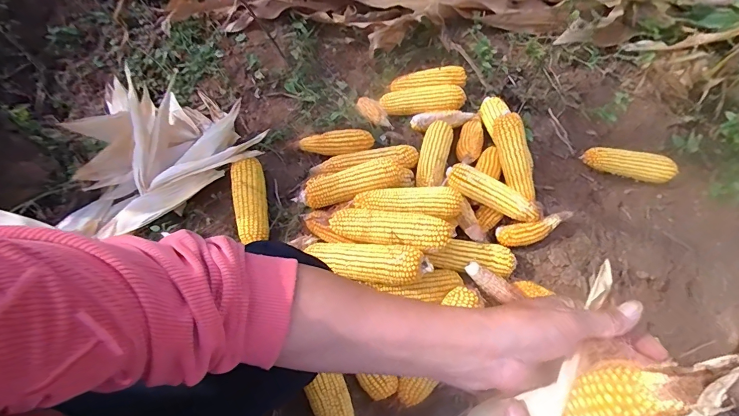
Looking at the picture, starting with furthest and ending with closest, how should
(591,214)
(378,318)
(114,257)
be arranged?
(591,214) > (378,318) > (114,257)

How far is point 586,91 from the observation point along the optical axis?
1.007 m

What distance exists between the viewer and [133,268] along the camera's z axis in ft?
0.747

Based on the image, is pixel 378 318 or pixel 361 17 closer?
pixel 378 318

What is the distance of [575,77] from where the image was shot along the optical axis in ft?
3.447

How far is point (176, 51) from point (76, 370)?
1003 millimetres

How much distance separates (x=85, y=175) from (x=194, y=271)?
71.4cm

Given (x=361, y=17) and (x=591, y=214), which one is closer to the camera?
(x=591, y=214)

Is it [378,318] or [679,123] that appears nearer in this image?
[378,318]

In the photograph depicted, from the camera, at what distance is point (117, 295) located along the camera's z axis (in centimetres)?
21.0

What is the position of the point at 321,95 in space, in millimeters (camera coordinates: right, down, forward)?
(-118, -278, 976)

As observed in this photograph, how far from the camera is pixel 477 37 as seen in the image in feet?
3.530

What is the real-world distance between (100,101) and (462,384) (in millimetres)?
1160

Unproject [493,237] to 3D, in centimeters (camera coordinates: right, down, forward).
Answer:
(26.0, 6.2, 83.1)

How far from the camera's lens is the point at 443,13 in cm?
103.1

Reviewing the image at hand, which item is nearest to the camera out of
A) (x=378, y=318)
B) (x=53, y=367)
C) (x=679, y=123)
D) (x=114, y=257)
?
(x=53, y=367)

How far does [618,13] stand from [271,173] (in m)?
1.047

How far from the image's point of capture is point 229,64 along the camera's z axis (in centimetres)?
99.5

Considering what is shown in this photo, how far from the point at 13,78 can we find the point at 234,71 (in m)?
0.625

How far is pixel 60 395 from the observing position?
8.14 inches

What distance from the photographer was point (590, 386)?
28.8 cm

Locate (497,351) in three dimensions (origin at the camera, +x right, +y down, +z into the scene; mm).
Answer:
(93, 104, 288)

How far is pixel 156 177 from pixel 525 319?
0.749 meters
